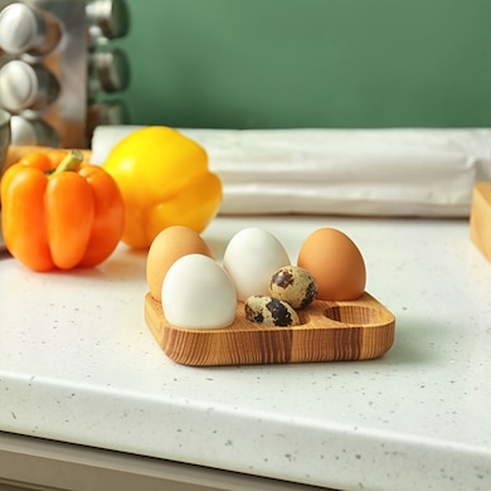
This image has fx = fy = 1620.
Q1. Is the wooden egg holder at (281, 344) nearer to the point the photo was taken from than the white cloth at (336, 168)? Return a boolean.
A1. True

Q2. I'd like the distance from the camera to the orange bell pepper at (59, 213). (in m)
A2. 1.182 m.

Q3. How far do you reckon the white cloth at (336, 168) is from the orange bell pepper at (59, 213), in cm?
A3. 27.2 cm.

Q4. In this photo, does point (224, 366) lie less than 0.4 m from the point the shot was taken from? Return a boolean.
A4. False

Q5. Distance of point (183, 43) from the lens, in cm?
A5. 153.0 cm.

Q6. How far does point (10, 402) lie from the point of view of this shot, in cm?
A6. 100.4 cm.

